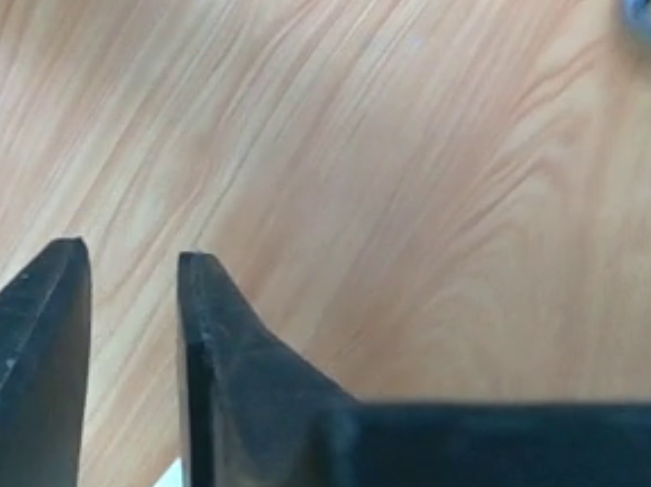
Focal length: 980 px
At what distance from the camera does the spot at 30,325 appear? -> approx. 108 mm
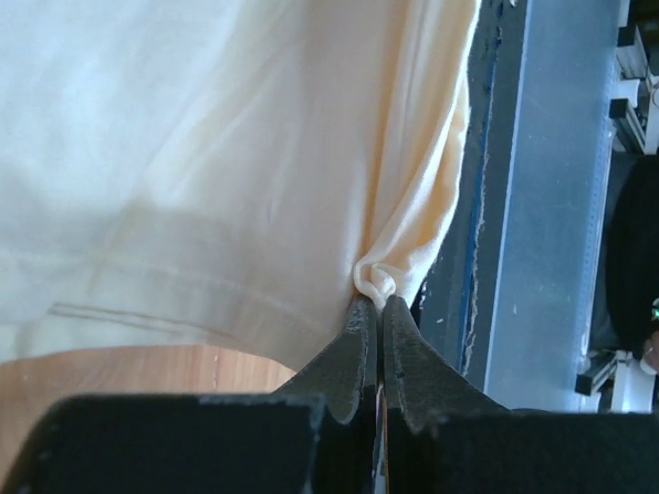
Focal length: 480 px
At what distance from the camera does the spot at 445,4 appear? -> approx. 143 mm
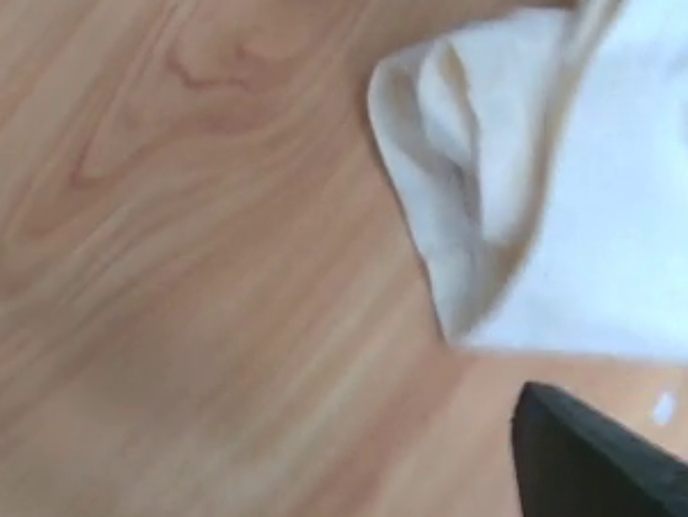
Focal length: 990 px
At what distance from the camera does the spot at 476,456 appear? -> approx. 273 mm
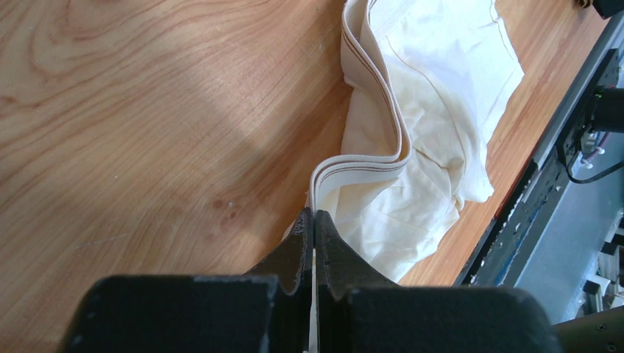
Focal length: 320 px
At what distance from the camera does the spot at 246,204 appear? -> approx. 182 mm
